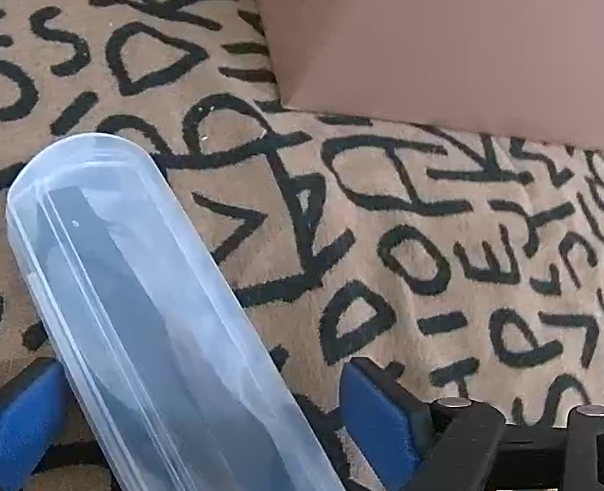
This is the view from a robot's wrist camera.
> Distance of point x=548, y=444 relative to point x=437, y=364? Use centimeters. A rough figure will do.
roughly 11 cm
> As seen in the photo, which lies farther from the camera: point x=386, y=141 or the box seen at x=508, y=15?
point x=386, y=141
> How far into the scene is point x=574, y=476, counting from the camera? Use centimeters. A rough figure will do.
roughly 8 cm
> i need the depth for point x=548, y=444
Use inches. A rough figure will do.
roughly 4 in
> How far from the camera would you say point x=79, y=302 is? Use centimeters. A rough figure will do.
roughly 13 cm
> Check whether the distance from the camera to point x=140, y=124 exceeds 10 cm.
yes
